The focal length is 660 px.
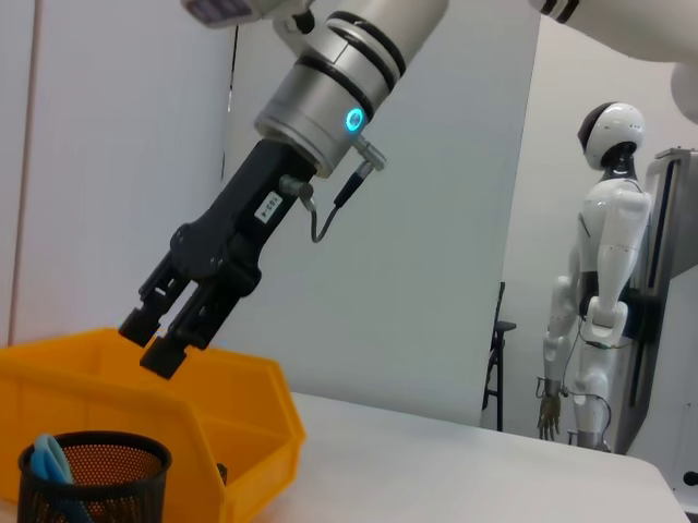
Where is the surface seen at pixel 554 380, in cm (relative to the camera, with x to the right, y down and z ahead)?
(76.0, 41.8, 239.1)

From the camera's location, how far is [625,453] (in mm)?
1993

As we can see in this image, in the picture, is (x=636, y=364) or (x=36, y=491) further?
(x=636, y=364)

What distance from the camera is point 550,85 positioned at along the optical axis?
2.64m

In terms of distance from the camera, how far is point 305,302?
94.1cm

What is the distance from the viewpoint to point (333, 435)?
30.20 inches

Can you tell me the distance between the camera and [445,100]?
2.852ft

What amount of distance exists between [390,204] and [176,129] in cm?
29.5

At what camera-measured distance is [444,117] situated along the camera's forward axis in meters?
0.87

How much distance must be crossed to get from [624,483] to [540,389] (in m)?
1.96

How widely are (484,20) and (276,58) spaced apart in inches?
11.07

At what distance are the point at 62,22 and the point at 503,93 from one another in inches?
20.60

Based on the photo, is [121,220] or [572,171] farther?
[572,171]

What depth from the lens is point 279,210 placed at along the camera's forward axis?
0.44 meters

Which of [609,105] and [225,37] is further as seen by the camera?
[609,105]

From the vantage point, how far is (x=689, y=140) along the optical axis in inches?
99.27

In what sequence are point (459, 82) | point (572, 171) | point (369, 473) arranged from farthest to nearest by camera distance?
point (572, 171) > point (459, 82) > point (369, 473)

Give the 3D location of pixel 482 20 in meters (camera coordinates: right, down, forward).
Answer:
(0.178, -0.309, 0.846)

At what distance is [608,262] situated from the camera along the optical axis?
1.84 metres

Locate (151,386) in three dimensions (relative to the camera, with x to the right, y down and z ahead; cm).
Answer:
(-17.6, 11.3, 61.5)

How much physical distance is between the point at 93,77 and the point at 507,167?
503 millimetres

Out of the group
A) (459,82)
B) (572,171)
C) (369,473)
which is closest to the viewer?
(369,473)

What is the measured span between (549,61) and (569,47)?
0.294 feet
